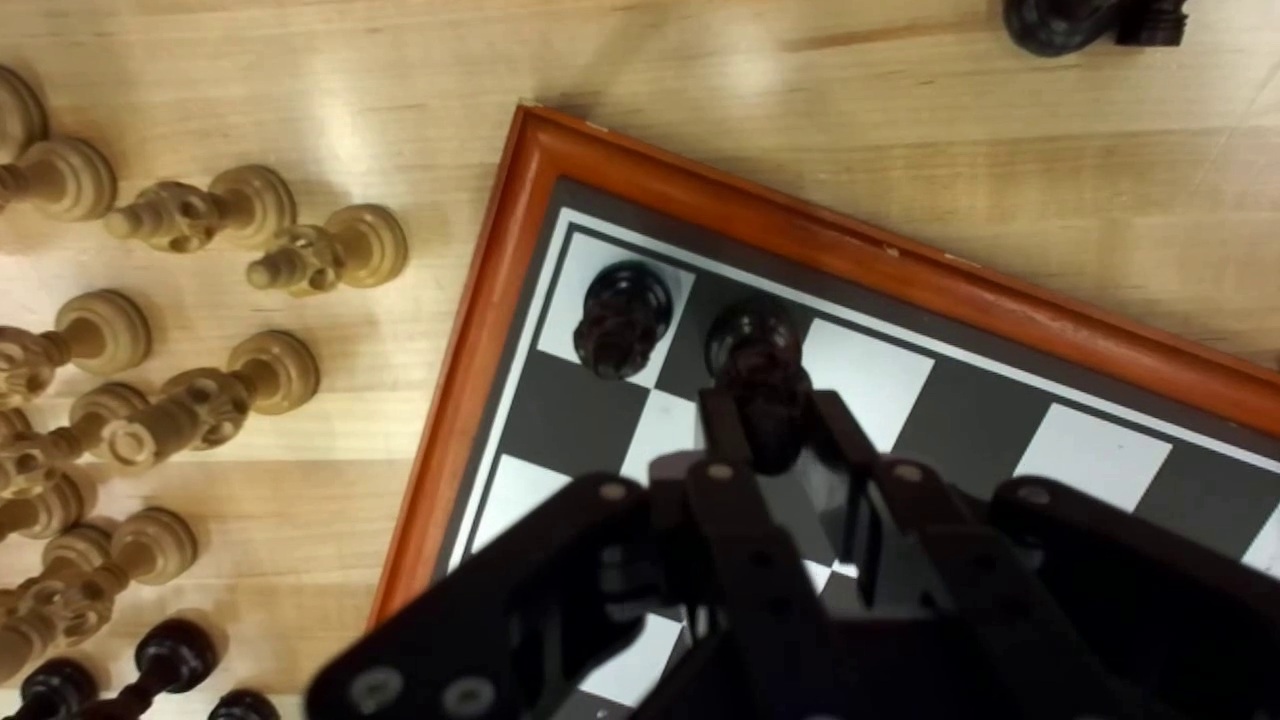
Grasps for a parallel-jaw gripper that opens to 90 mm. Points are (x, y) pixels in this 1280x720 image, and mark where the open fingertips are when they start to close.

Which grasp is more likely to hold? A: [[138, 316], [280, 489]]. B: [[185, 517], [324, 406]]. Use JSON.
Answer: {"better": "A", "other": "slips"}

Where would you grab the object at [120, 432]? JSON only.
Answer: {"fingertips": [[148, 313], [259, 498]]}

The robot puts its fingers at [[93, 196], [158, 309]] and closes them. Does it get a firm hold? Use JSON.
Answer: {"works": false, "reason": "misses"}

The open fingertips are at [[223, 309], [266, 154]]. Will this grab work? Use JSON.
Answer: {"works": false, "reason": "slips"}

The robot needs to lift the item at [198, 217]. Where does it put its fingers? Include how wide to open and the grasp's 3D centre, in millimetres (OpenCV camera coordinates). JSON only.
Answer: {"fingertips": [[188, 268], [203, 161]], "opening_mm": 33, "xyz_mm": [-133, -43, 219]}

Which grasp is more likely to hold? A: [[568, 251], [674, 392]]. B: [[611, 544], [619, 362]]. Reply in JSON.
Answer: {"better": "A", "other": "finger_hits_object"}

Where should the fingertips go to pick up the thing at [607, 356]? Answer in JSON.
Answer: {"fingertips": [[616, 387], [625, 256]]}

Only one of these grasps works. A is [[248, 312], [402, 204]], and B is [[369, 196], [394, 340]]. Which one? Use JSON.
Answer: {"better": "A", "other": "slips"}

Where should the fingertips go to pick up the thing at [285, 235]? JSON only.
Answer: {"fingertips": [[319, 202], [328, 313]]}

